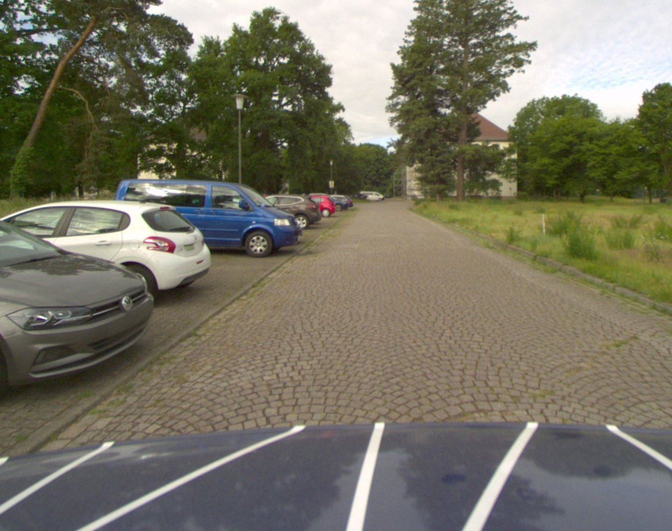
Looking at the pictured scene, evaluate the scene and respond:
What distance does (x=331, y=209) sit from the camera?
30728 mm

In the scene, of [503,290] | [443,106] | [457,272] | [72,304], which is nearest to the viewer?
[72,304]

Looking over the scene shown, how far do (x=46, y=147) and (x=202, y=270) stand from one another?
3643 centimetres

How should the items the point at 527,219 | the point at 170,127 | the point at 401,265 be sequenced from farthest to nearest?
the point at 170,127 > the point at 527,219 > the point at 401,265

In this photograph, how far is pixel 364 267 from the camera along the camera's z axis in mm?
10169

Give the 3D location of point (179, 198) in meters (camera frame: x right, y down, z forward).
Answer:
(-3.95, -1.74, 11.96)

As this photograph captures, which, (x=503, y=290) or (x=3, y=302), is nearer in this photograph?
(x=3, y=302)

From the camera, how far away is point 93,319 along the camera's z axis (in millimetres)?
4023

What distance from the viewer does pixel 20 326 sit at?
148 inches

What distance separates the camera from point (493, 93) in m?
50.2

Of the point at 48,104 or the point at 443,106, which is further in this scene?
the point at 443,106

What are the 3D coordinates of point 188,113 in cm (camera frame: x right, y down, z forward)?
(-1608, -1707, 5040)

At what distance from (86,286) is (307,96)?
197ft

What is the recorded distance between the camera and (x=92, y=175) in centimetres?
3560

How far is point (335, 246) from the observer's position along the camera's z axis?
14.9 meters

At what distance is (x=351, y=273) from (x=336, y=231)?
37.2ft

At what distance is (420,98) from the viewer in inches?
2029

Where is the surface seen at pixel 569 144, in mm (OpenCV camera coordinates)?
(28389, -14390, 50514)

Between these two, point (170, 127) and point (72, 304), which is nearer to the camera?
point (72, 304)

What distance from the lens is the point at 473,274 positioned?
9.19 metres

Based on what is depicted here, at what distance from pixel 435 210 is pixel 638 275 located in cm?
2677

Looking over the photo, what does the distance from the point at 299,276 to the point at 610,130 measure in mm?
52215

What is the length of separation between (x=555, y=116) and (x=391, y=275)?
223 ft
